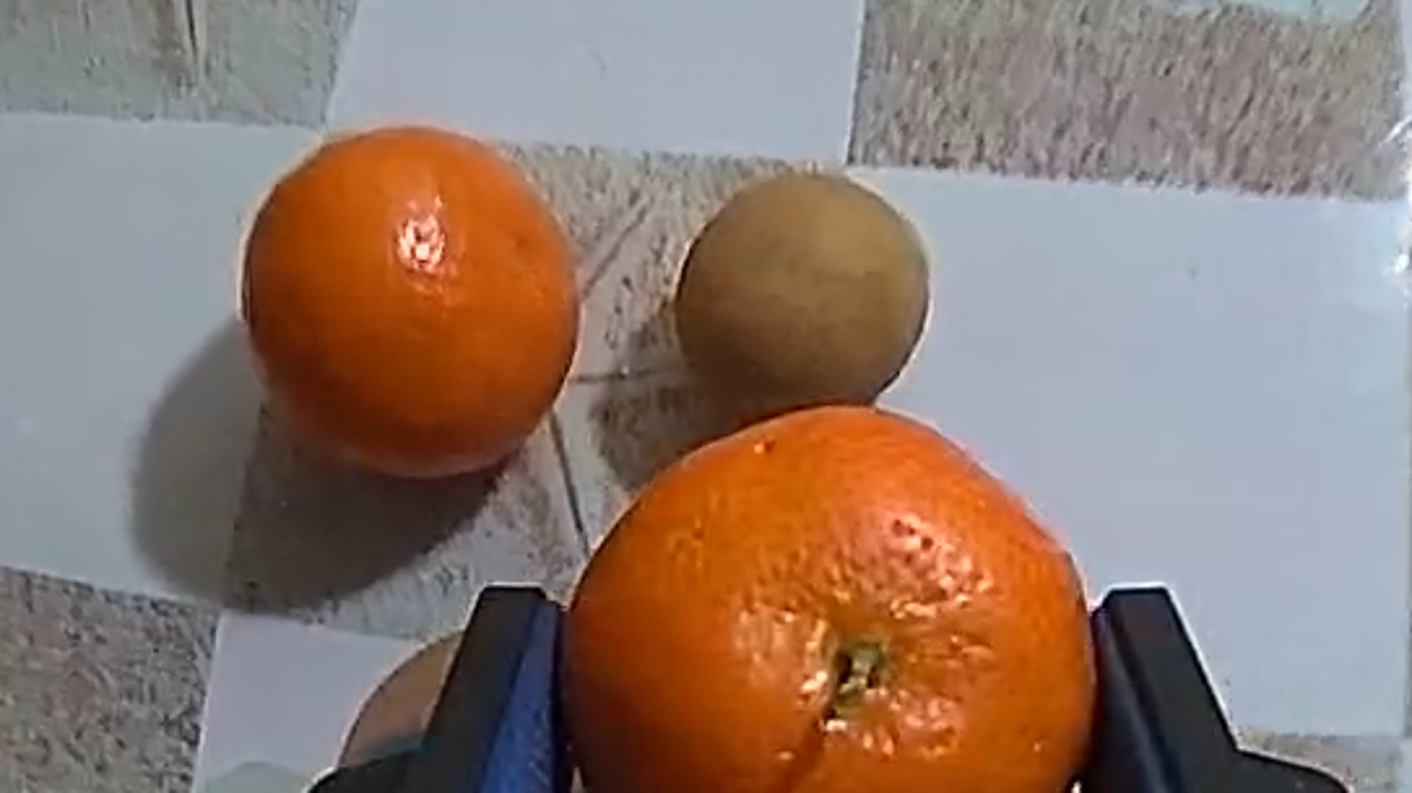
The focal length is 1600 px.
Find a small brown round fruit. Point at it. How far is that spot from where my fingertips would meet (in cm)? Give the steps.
Where the fingertips would meet: pixel (821, 665), depth ≈ 12.9 cm
Small brown round fruit: pixel (810, 284), depth ≈ 16.0 cm
Ahead = object depth - fingertip depth = 16.0 - 12.9 = 3.1 cm
Right of the fingertips ≈ -0.1 cm
Down from the fingertips ≈ -3.1 cm
Straight-line distance = √(ahead² + right² + down²) = √(3.1² + (-0.1)² + (-3.1)²) = 4.4 cm
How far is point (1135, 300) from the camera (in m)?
0.178
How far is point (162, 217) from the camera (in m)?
0.194
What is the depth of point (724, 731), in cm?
9.9
